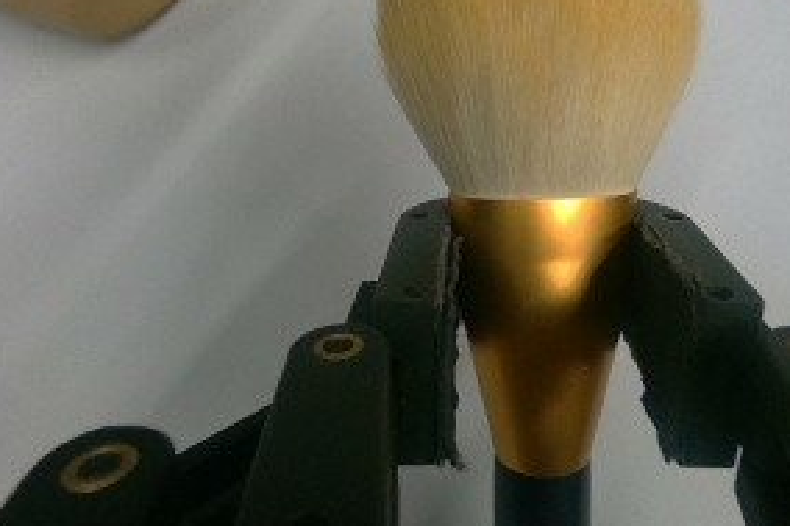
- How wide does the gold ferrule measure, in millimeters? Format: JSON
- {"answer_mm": 20}
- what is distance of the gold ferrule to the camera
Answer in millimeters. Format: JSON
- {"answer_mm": 77}
